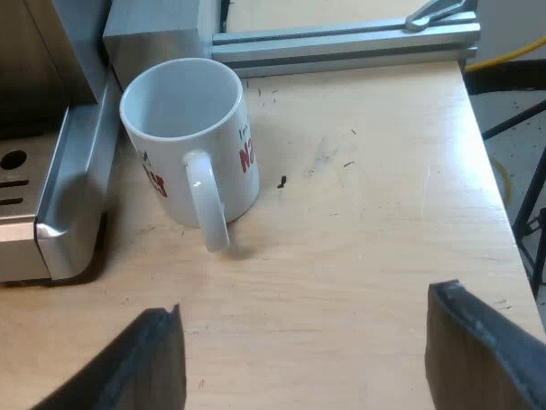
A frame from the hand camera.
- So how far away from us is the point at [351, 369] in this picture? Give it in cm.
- In camera coordinates, the point at [351, 369] has a depth of 34.2 cm.
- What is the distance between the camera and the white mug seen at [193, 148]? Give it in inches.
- The camera sees the white mug seen at [193, 148] at a depth of 13.8 in.
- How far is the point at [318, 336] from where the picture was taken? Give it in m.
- In camera coordinates, the point at [318, 336] has a depth of 0.358 m.
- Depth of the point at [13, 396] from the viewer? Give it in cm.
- The z-distance from the camera to the point at [13, 396] is 35.4 cm.
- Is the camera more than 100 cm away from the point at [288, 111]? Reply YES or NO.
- NO.
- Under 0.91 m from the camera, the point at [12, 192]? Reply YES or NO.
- YES.
